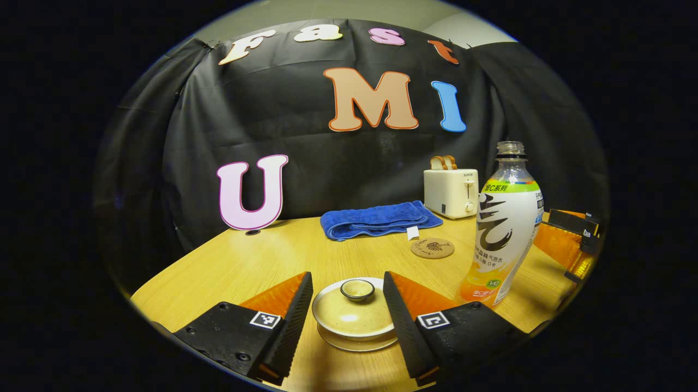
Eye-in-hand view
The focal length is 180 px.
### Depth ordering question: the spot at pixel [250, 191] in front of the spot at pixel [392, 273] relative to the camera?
no

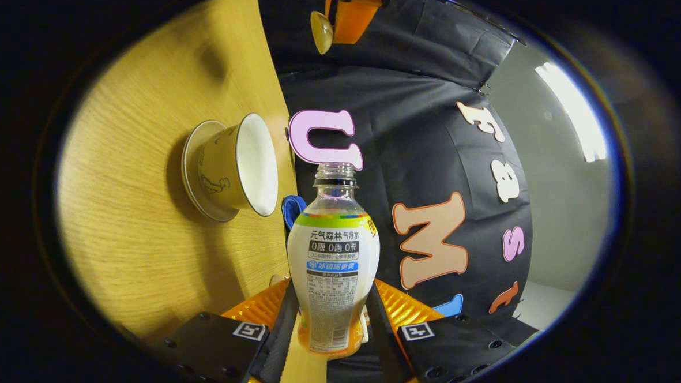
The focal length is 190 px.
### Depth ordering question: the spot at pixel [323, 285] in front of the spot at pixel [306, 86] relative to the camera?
yes

